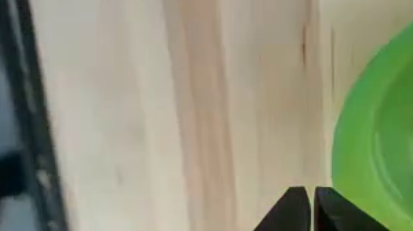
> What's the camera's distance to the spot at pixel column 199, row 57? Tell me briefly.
21.2cm from the camera.
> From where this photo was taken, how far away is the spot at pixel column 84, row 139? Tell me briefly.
Close to 24.1cm.
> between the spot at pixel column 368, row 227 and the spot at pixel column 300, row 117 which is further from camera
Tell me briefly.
The spot at pixel column 300, row 117 sits farther back.
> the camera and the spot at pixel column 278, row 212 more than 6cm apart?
yes
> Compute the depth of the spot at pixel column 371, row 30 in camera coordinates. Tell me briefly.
Roughly 18.4cm from the viewpoint.
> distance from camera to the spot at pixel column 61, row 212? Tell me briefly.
It's 25.5cm away.
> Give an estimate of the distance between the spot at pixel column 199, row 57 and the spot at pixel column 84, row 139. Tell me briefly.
It comes to 7.6cm.
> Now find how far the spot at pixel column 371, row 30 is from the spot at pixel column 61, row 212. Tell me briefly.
Somewhere around 18.6cm.
